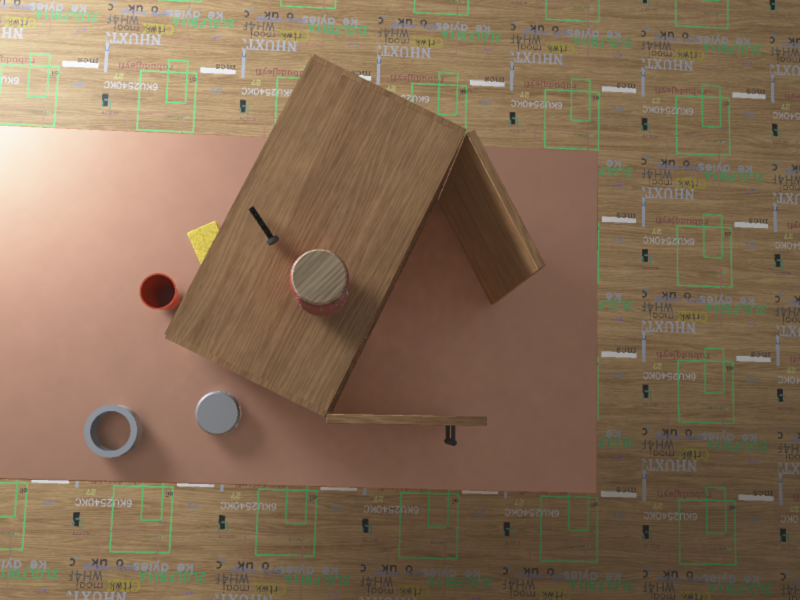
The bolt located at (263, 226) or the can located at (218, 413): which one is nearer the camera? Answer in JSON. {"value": "bolt"}
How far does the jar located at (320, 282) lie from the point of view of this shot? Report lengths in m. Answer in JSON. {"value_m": 1.29}
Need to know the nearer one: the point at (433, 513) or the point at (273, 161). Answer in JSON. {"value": "point at (273, 161)"}
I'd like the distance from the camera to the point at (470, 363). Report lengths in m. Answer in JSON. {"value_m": 1.90}
